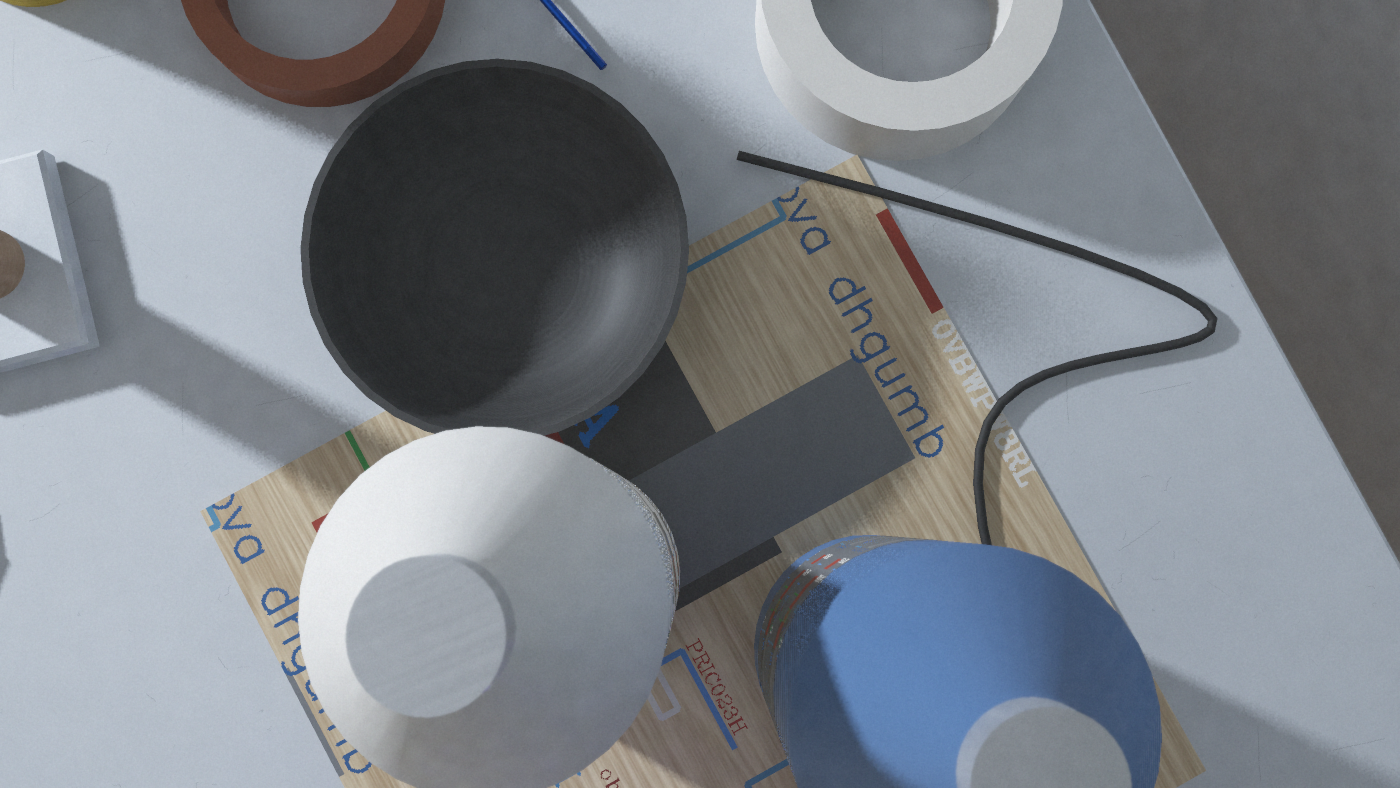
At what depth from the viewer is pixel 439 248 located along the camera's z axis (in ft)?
1.988

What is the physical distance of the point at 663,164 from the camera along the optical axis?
566 millimetres

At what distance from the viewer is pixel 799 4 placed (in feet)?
1.871

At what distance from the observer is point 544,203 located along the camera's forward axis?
60.7cm

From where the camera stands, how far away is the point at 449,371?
596 millimetres

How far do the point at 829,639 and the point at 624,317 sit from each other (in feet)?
0.837

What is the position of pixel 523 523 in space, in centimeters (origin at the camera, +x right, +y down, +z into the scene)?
(-3.8, 2.8, 33.4)

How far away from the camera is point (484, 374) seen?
1.962 feet

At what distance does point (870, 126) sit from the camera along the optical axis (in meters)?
0.570

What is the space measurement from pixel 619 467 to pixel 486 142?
13.6 cm

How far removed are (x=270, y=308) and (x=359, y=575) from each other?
304mm

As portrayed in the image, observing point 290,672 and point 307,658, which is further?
point 290,672

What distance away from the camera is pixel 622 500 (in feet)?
1.204

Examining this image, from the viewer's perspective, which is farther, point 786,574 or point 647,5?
point 647,5

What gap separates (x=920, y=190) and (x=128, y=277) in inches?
12.36

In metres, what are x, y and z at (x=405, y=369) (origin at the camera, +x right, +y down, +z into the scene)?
(-0.112, -0.009, 0.588)
